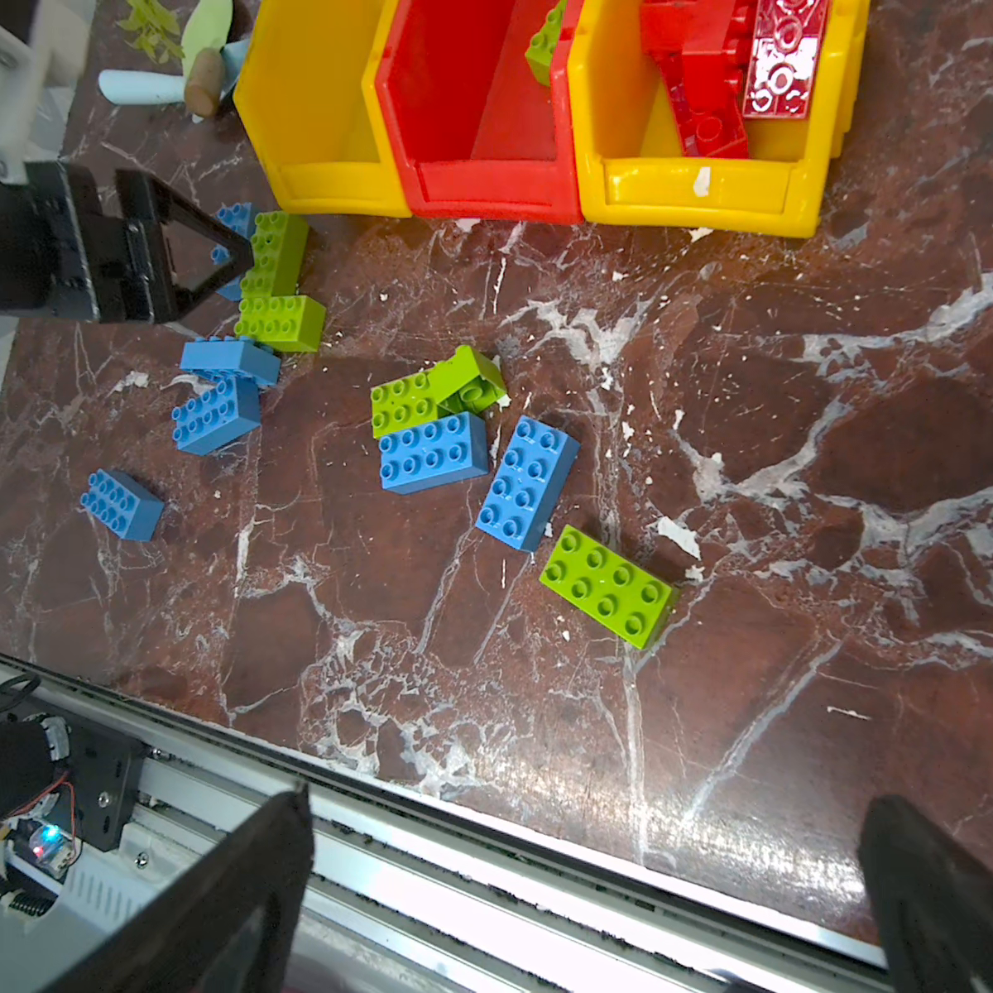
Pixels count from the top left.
Which should be considered closer to the gripper's fingertips, the adjoining yellow bin at (640, 184) or the green brick at (602, 584)? The green brick.
Which way do you shift the gripper sideways to narrow the gap between it and the blue brick at (541, 453)? Left.
Which way in the image, up or down, should the robot move the blue brick at (541, 453) to put it at the adjoining yellow bin at (640, 184)? Up.
